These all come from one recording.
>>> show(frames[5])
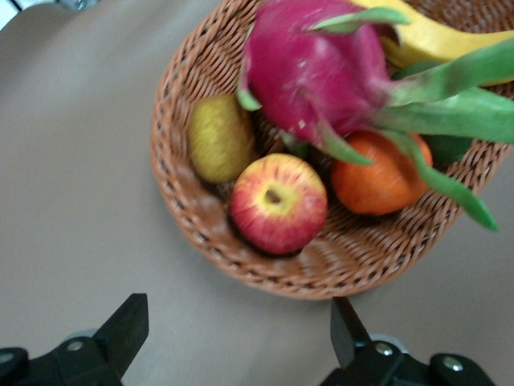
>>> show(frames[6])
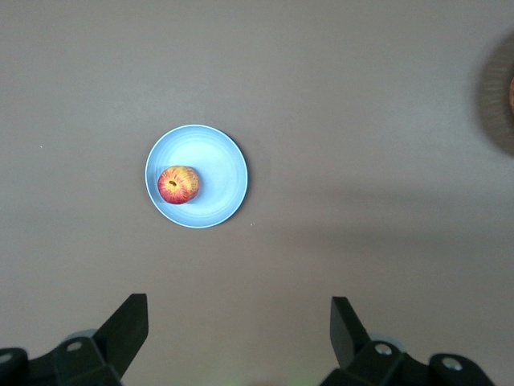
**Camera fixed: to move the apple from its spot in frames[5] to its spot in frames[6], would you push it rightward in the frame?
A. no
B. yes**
A

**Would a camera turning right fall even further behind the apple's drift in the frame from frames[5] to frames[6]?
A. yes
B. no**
A

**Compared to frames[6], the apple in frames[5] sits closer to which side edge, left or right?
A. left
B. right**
B

